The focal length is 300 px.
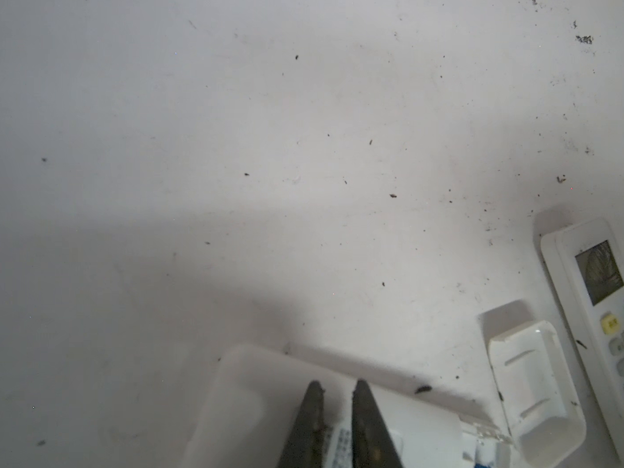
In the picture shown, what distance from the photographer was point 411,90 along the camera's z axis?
161 millimetres

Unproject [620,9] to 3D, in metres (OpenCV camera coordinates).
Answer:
(0.324, -0.221, 0.279)

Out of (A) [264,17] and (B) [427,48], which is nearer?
(A) [264,17]

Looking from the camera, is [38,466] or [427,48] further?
[427,48]

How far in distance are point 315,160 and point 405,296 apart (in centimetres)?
7.0

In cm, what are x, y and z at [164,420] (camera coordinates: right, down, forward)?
(-4.6, 5.5, 10.1)

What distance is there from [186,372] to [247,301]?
2.8cm

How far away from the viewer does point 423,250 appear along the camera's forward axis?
5.52 inches

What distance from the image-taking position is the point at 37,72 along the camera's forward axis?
0.360ft

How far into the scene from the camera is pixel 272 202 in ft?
0.41

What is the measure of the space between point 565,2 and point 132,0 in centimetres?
33.9

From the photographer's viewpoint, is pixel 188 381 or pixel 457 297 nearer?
pixel 188 381

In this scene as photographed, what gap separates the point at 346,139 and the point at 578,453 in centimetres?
19.3

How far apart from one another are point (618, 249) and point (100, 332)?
10.38 inches

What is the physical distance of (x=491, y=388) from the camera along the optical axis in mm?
139

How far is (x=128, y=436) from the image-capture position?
9.8 centimetres

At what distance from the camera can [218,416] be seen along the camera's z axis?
0.305 feet

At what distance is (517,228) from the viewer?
0.17 metres

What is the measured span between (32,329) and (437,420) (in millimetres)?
136

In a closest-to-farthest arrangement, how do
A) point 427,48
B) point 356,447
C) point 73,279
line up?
point 356,447 < point 73,279 < point 427,48

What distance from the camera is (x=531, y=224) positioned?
170 millimetres

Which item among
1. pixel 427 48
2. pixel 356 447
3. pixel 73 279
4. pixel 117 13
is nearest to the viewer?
pixel 356 447

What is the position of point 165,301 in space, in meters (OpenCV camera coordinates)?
(-0.049, 0.021, 0.107)
